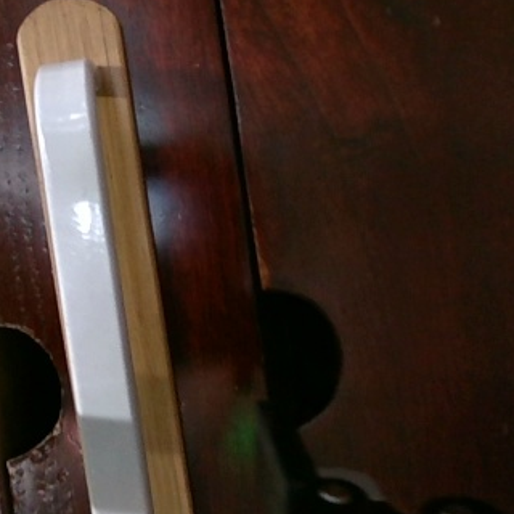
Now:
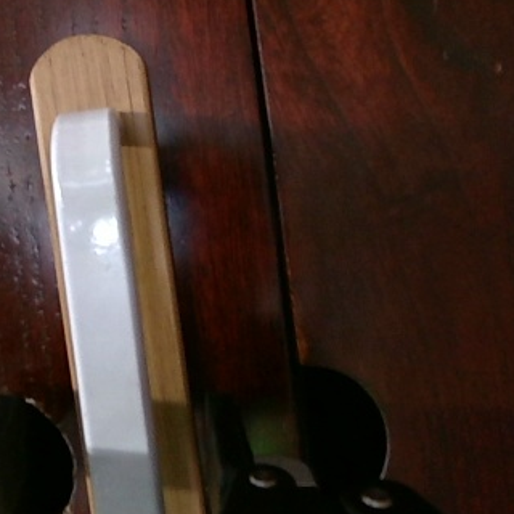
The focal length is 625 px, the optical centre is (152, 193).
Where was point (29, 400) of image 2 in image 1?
[20, 328]
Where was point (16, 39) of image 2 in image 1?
[5, 3]
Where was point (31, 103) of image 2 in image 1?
[18, 60]
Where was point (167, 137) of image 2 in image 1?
[141, 89]
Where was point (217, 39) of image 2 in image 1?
[184, 0]
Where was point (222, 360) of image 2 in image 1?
[193, 289]
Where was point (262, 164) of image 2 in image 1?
[226, 112]
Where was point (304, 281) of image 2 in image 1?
[265, 217]
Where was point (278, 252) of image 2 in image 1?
[241, 191]
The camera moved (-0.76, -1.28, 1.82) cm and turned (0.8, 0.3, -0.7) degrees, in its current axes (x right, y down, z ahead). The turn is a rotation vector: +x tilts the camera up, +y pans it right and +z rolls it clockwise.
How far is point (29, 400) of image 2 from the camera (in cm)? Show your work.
Same point in image 1: (20, 328)
Lens distortion: small
Without the rotation = (20, 328) rotated by (-0.8, -0.3, 0.7) degrees = (14, 336)
Parallax in y = 336 - 400 = -64 px
Pixels from centre = 336 - 193 = 143 px
Depth = (focal length * move down - pixels from centre * move ahead) / parallax = (625 * (-1.28) - 143 * 1.82) / (-64) = (-800 - 260.26) / (-64) = -1060.26 / (-64) = 16.6 cm
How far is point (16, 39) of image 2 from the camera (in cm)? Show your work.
Same point in image 1: (5, 3)
Lens distortion: small
Without the rotation = (5, 3) rotated by (-0.8, -0.3, 0.7) degrees = (4, 10)
Parallax in y = 10 - 39 = -29 px
Pixels from centre = 10 - 193 = -183 px
Depth = (focal length * move down - pixels from centre * move ahead) / parallax = (625 * (-1.28) - (-183) * 1.82) / (-29) = (-800 - (-333.06)) / (-29) = -466.94 / (-29) = 16.1 cm
